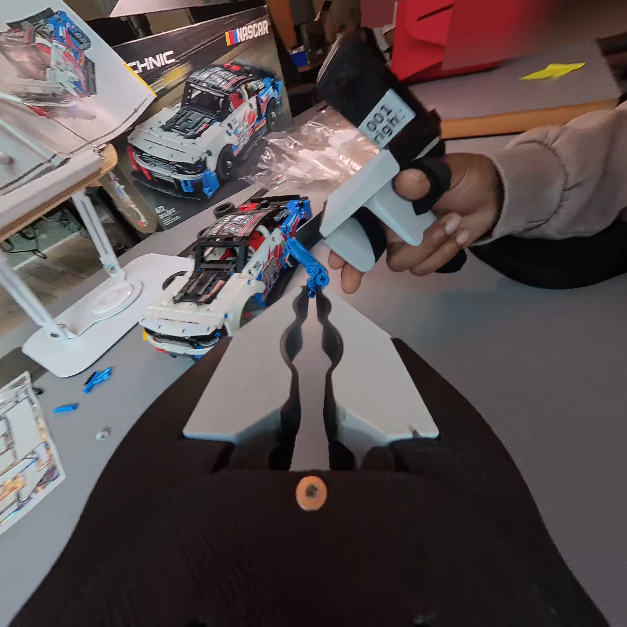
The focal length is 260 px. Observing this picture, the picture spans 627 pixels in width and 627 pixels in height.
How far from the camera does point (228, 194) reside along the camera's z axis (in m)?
0.60

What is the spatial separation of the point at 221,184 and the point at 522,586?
0.67m

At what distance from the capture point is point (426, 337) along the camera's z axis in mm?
234

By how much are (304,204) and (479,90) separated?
0.59 m

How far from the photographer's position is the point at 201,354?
0.25 metres

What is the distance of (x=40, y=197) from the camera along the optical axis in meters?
0.27

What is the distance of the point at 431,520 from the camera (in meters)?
0.05

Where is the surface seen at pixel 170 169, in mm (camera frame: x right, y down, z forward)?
(-275, -276, 505)

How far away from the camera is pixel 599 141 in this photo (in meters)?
0.20

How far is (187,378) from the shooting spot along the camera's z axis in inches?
3.12

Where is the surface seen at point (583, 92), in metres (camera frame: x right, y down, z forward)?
(0.461, -0.378, 0.450)

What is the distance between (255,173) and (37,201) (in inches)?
16.96

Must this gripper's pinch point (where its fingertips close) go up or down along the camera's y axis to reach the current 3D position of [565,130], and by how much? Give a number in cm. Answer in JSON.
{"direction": "up", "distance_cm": 13.1}

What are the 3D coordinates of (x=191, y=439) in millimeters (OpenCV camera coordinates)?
(-30, 30, 64)

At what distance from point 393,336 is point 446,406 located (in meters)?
0.18

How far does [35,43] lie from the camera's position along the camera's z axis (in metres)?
0.35

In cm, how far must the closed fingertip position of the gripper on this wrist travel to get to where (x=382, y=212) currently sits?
6.1

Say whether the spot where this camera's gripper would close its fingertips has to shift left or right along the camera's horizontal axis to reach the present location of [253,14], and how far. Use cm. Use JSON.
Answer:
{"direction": "left", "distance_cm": 11.0}

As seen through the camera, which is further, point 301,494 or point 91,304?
point 91,304

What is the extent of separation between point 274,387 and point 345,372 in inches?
0.88

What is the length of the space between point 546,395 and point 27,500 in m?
0.41

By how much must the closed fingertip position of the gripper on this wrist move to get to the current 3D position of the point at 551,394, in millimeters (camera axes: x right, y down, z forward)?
(163, 70, 27)

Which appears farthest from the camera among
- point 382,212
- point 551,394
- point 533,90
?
point 533,90

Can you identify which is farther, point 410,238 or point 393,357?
point 410,238

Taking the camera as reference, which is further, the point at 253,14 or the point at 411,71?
the point at 411,71

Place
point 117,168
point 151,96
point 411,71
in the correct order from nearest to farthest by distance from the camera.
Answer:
point 151,96
point 117,168
point 411,71

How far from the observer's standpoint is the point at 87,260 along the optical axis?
94.91 inches
